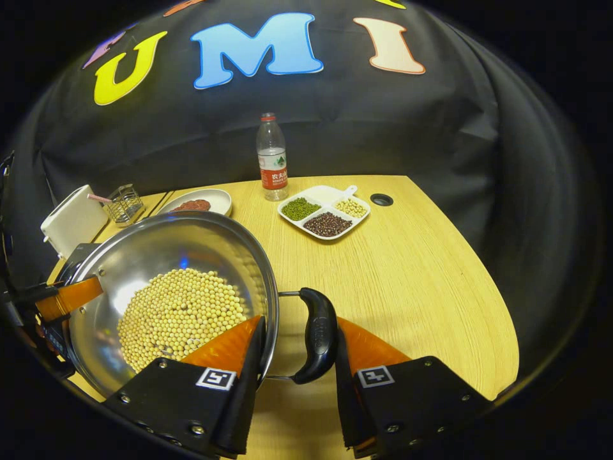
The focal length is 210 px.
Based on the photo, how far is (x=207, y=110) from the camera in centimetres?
40.6

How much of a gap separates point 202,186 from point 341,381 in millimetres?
630

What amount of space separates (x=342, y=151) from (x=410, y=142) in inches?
7.80

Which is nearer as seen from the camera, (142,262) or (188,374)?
(188,374)

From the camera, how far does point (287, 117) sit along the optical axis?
1.442ft

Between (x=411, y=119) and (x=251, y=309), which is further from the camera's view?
(x=411, y=119)

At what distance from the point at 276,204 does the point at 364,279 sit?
0.269 metres

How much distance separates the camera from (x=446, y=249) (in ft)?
1.006

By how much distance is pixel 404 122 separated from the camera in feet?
1.394

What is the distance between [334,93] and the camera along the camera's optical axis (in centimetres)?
39.8

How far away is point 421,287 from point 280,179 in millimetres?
356

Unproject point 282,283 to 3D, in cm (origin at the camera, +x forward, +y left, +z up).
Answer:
(27.6, 3.3, -8.6)

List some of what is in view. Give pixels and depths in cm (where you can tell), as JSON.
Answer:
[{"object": "wooden table", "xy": [405, 281], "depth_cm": 26.5}, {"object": "pot", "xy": [167, 264], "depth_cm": 21.3}, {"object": "water bottle", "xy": [272, 160]}]

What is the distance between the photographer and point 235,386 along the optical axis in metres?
0.053

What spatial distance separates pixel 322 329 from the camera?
104 millimetres

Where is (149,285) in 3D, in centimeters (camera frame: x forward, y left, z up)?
(19.2, 19.6, -7.8)

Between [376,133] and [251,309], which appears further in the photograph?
[376,133]

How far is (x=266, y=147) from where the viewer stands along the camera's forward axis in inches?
15.03
